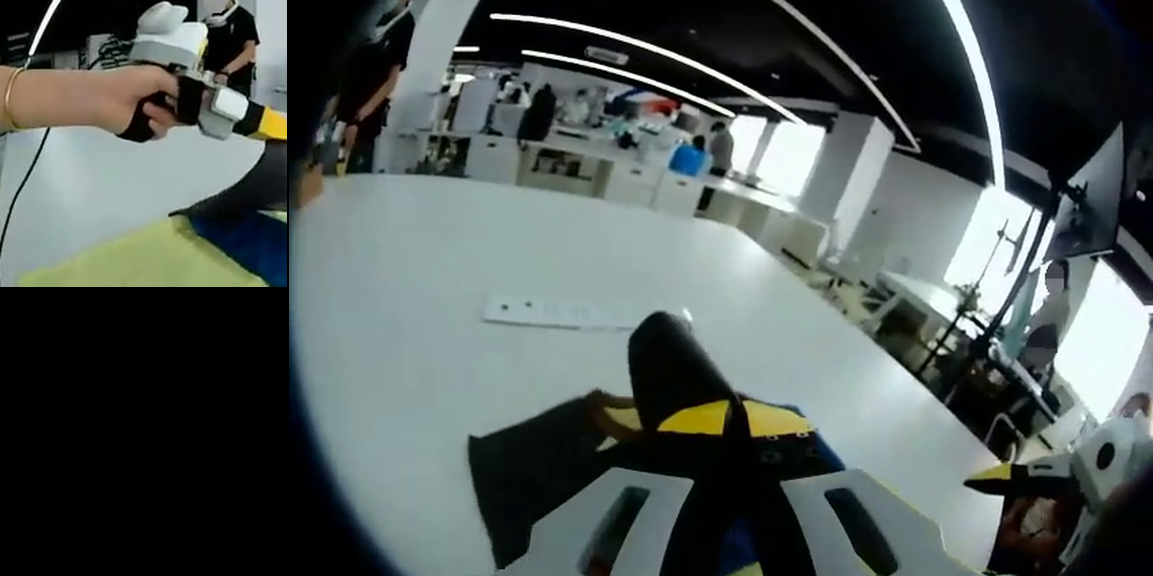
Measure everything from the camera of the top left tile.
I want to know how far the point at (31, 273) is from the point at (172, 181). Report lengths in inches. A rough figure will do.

Roughly 12 inches in a straight line.

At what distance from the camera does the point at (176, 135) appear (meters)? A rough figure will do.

Approximately 0.90 meters.

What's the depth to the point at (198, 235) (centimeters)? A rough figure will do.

Close to 34 centimeters.

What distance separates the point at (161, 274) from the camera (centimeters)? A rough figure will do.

Approximately 28 centimeters.

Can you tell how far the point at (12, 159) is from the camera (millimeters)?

Maybe 948 millimeters.

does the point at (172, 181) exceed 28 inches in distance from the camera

no

